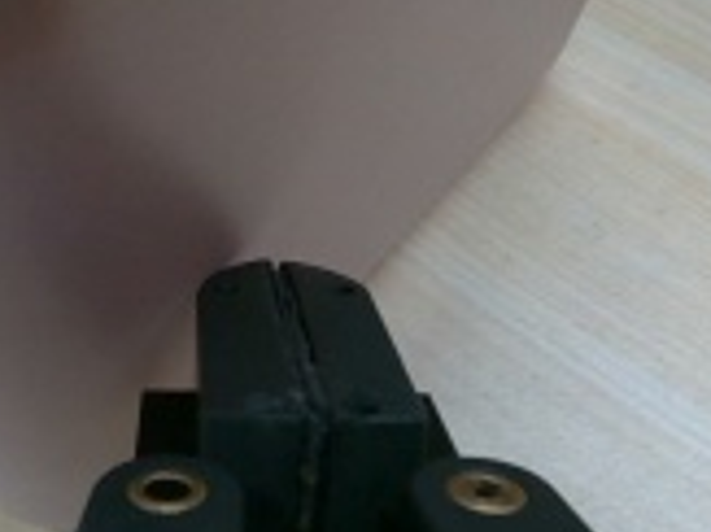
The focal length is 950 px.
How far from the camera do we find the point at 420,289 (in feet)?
0.585

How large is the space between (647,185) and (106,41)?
0.151 meters

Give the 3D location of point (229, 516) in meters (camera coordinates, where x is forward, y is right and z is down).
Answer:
(0.067, -0.009, 0.018)

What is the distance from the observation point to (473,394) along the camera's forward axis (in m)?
0.169

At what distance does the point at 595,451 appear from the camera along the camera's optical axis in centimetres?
16.7

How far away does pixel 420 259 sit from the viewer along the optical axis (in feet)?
0.595

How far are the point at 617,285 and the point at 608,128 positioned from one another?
1.42 inches

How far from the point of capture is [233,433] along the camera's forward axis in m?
0.076

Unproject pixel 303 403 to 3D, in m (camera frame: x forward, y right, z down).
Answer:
(0.079, -0.005, 0.011)

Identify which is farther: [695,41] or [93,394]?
[695,41]

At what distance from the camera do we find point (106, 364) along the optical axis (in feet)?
0.308

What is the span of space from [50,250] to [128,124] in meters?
0.013

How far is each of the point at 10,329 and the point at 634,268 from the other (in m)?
0.132

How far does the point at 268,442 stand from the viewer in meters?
0.077

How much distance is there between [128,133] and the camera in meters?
0.071

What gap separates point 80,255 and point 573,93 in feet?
0.482

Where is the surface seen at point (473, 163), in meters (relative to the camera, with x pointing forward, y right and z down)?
(0.193, 0.022, -0.020)

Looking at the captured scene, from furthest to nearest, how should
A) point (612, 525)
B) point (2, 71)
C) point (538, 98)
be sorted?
point (538, 98) > point (612, 525) > point (2, 71)

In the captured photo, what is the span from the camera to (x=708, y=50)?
21.4 cm

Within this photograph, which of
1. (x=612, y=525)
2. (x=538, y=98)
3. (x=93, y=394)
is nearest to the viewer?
(x=93, y=394)

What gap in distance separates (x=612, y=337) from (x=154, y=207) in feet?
0.383

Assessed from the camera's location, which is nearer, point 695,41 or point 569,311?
point 569,311
